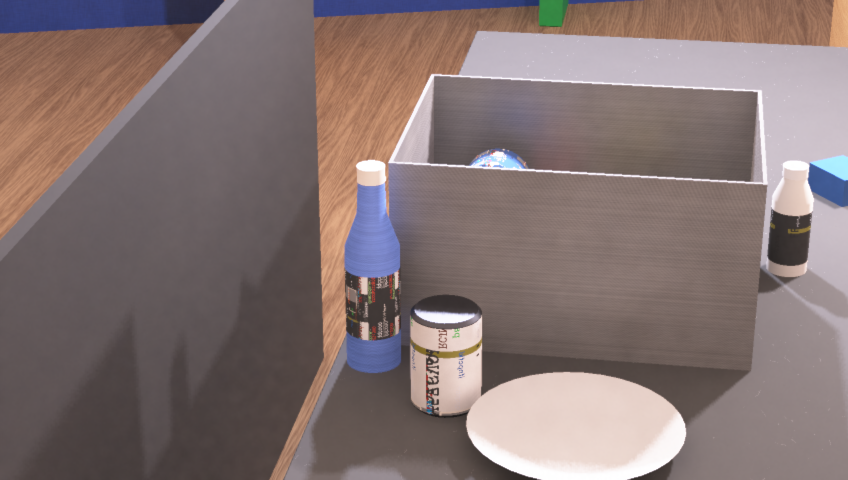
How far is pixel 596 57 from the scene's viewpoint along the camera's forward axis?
9.367 ft

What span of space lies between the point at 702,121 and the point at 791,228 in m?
0.17

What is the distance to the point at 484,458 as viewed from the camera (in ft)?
5.54

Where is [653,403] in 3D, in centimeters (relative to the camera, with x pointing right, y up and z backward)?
(23.7, -16.9, -175.1)

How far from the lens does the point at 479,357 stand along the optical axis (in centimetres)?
175.4

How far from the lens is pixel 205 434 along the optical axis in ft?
8.17

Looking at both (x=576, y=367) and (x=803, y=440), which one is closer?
(x=803, y=440)

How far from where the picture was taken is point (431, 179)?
5.970 ft

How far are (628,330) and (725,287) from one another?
117 mm

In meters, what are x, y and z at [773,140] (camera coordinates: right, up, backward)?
(0.514, 0.146, -2.496)

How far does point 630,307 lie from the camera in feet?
6.05

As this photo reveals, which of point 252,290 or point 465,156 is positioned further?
point 252,290

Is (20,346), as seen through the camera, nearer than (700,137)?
Yes

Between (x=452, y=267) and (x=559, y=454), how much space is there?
27.2cm

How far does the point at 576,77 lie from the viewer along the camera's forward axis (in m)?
2.76

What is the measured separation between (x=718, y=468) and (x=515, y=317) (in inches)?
12.18

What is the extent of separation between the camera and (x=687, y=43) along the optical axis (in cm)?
292.5
